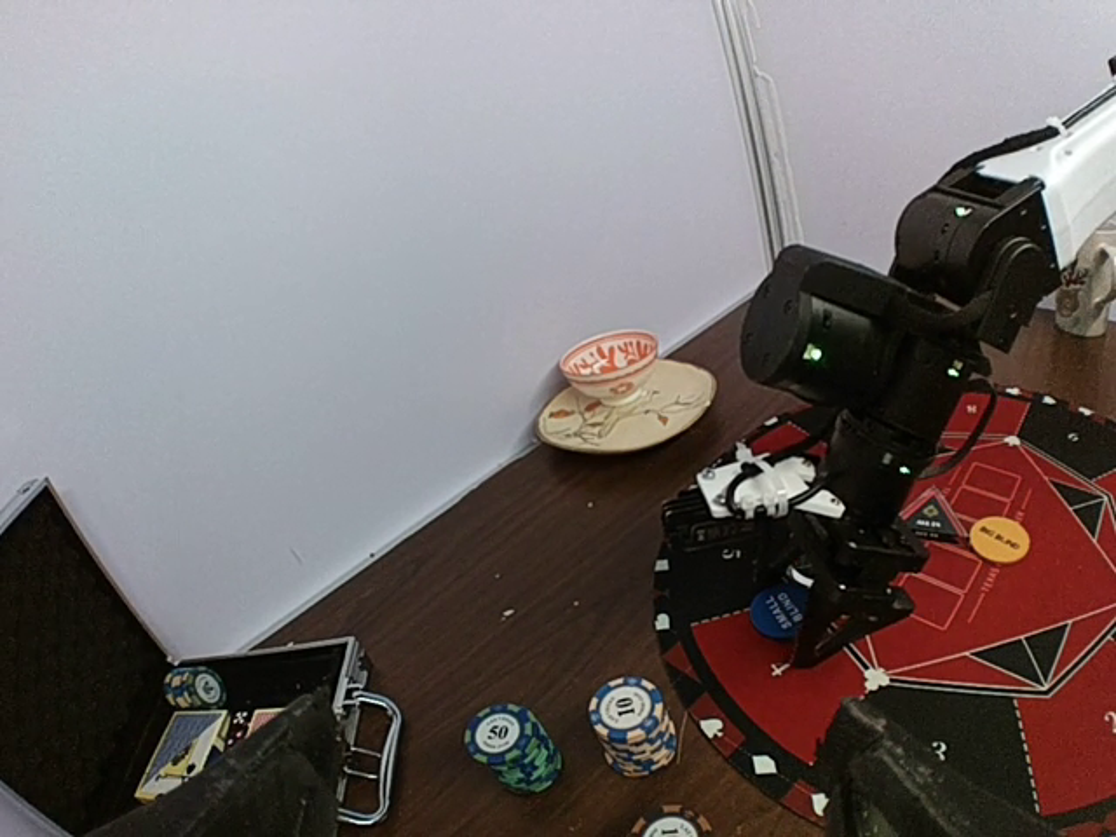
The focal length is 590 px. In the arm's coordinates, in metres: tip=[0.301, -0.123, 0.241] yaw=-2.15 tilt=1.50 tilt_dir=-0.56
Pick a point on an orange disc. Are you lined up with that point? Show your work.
Orange disc: pixel (998, 539)
Spot straight below the gripper: below the picture
Gap right in the picture ≈ 0.255 m
Gap up in the picture ≈ 0.217 m
Picture right, in the arm's axes = (cos(yaw), sin(yaw)) = (cos(-2.15), sin(-2.15)) = (-0.547, -0.837)
Picture up, in the arm's axes = (-sin(yaw), cos(yaw)) = (0.837, -0.547)
Move = gap right · picture right + gap up · picture up = 0.255 · (-0.547, -0.837) + 0.217 · (0.837, -0.547) = (0.042, -0.332) m
New position = tip + move = (0.301, -0.123) + (0.042, -0.332) = (0.343, -0.455) m
Distance to move = √(0.042² + (-0.332)²) = 0.335 m
Lined up (within 0.02 m)? 0.335 ≥ 0.02, so no
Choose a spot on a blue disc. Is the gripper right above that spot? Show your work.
Blue disc: pixel (776, 605)
Spot straight below the gripper: below the picture
Gap right in the picture ≈ 0.075 m
Gap up in the picture ≈ 0.216 m
Picture right, in the arm's axes = (cos(yaw), sin(yaw)) = (cos(-2.15), sin(-2.15)) = (-0.547, -0.837)
Picture up, in the arm's axes = (-sin(yaw), cos(yaw)) = (0.837, -0.547)
Move = gap right · picture right + gap up · picture up = 0.075 · (-0.547, -0.837) + 0.216 · (0.837, -0.547) = (0.140, -0.181) m
New position = tip + move = (0.301, -0.123) + (0.140, -0.181) = (0.441, -0.304) m
Distance to move = √(0.140² + (-0.181)²) = 0.229 m
Lined up (within 0.02 m)? 0.229 ≥ 0.02, so no
